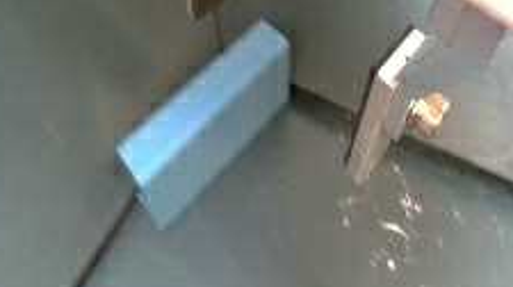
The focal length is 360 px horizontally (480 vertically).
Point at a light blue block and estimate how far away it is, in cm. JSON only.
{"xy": [183, 146], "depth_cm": 17.3}
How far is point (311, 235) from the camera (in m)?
0.187
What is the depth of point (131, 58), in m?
0.201
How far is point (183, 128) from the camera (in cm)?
17.6
